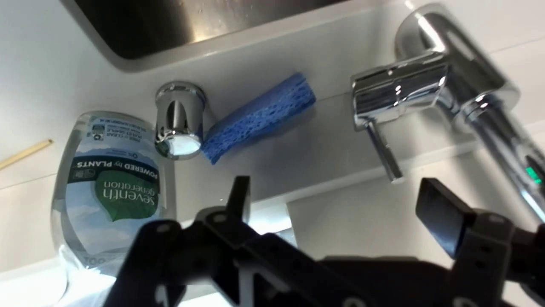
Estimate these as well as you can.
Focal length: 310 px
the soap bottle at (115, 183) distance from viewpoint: 259 mm.
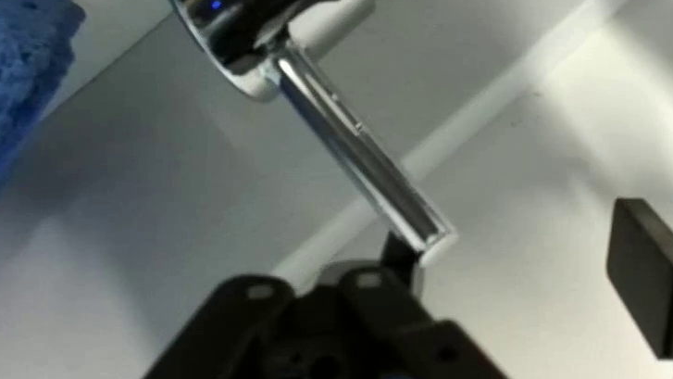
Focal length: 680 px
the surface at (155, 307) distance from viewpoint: 214 mm.
